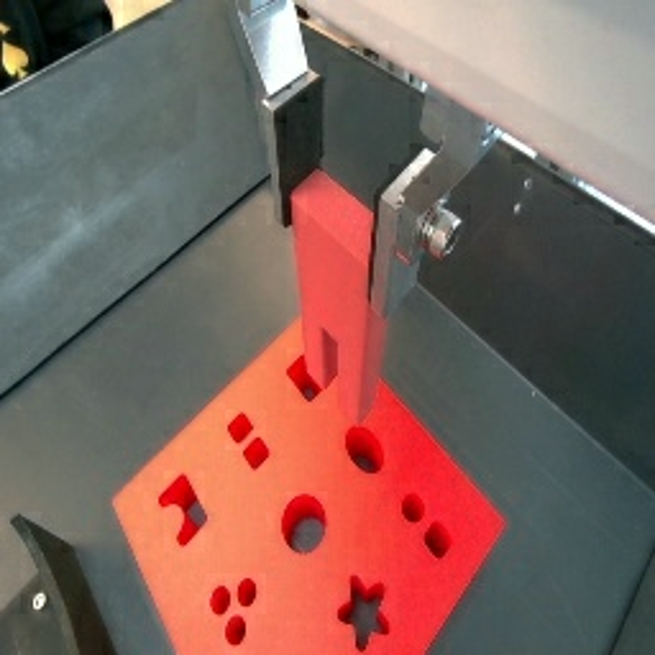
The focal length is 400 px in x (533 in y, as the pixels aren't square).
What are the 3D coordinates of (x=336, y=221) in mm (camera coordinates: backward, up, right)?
(-140, 28, 6)

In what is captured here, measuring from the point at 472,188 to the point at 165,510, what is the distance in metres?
0.340

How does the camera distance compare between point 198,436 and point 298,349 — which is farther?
point 298,349

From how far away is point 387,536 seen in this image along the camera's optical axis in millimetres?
307

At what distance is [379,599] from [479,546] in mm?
82

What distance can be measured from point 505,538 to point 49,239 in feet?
1.743

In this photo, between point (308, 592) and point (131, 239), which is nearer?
point (308, 592)

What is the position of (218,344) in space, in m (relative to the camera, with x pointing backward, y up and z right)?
(-0.454, -0.014, -0.115)

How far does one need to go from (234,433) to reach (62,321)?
25.2 centimetres

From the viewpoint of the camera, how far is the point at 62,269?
0.460 m

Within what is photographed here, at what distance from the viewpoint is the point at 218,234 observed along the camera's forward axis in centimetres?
53.2

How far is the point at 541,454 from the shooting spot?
380 millimetres

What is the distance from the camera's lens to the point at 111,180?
19.07 inches

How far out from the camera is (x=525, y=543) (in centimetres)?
34.6

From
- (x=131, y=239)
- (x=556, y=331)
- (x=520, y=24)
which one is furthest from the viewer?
(x=131, y=239)

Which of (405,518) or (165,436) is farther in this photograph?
(165,436)

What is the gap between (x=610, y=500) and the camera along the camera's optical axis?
35.7 centimetres

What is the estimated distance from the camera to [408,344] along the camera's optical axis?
44.3 centimetres

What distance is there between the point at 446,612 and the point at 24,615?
35.0 centimetres

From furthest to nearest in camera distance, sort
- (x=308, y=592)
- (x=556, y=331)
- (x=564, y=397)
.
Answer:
(x=564, y=397) → (x=556, y=331) → (x=308, y=592)

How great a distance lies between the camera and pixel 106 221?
0.481 metres

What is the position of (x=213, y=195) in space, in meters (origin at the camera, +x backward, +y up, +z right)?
(-0.541, 0.134, -0.145)

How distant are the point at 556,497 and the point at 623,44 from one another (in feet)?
1.256
